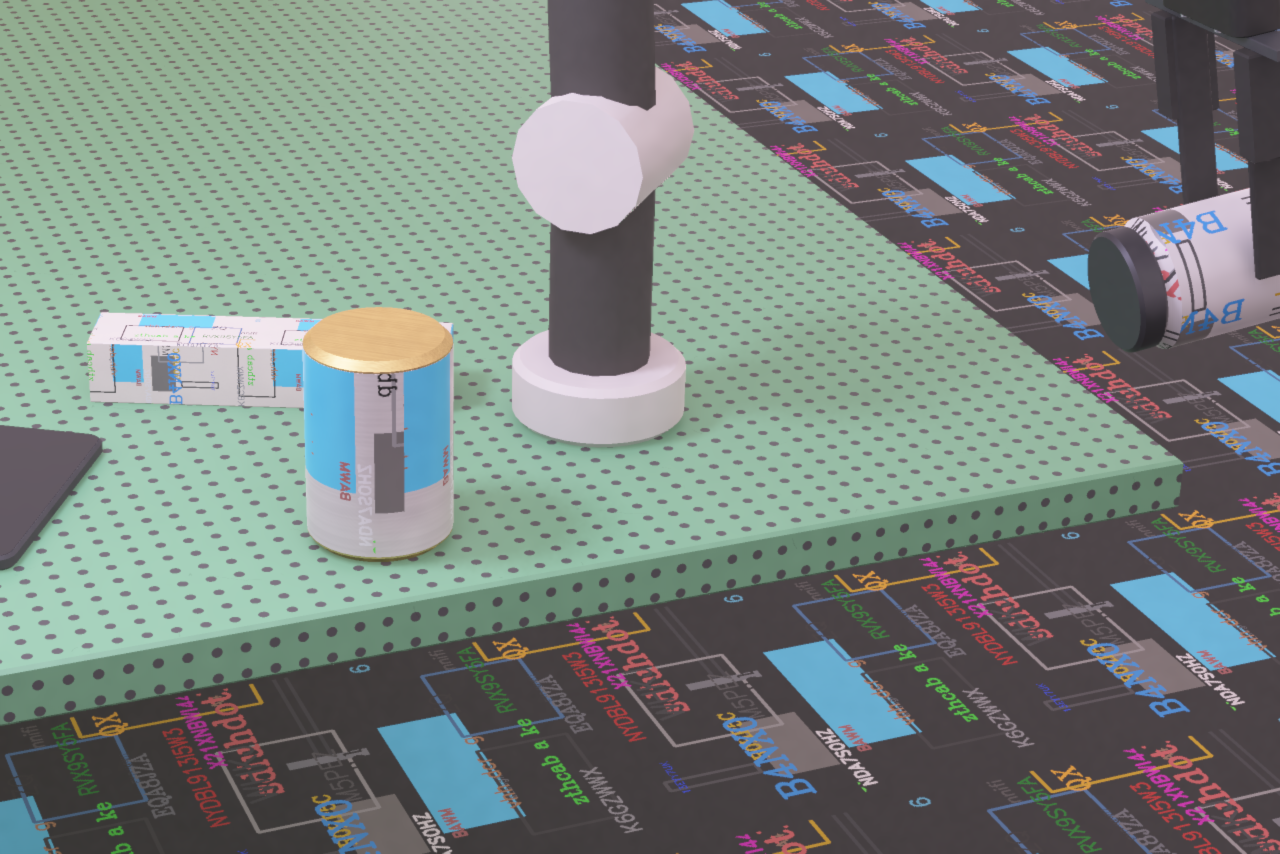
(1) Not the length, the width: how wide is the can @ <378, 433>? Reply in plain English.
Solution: Approximately 0.07 metres.
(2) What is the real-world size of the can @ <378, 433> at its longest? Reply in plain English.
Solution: I'd put the can @ <378, 433> at 0.13 metres.
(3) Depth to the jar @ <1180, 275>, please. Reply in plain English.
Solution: That's 1.34 metres.
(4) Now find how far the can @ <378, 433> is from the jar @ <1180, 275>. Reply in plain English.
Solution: It's about 0.40 metres.
